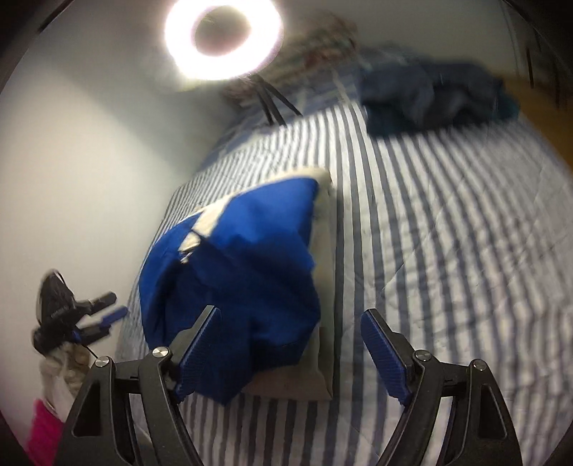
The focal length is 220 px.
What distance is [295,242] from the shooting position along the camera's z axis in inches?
7.10

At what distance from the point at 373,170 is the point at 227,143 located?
0.652 meters

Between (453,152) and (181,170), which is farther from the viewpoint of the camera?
(181,170)

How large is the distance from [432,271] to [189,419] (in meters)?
0.345

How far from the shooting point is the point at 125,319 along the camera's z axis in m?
0.449

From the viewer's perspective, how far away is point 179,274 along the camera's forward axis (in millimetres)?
236

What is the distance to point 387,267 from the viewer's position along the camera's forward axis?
0.203 meters

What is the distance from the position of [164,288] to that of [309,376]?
0.620 ft

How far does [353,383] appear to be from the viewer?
0.532ft

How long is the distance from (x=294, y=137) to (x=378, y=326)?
1.582 ft

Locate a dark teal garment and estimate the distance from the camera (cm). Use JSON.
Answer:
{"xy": [429, 93], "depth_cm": 23.4}

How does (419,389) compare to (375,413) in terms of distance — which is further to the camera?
(375,413)

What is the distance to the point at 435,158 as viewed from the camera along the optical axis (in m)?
0.234

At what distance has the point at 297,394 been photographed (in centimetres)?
16.4

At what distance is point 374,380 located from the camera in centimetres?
15.4

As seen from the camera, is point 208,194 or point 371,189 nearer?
point 371,189

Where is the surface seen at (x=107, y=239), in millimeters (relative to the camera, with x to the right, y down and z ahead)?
(-508, -24, 498)

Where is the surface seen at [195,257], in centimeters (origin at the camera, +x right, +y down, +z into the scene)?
(-9.3, 1.0, 22.4)
